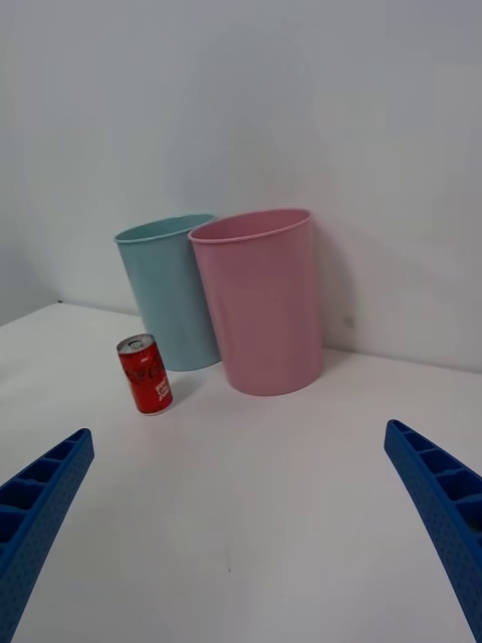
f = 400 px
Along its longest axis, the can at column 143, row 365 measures 108 mm.
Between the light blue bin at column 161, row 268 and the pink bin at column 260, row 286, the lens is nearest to the pink bin.
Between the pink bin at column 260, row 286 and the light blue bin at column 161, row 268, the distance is 173 mm.
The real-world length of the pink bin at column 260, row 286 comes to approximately 262 mm.
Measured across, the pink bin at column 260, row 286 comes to 146 mm.
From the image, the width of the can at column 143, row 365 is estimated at 50 mm.
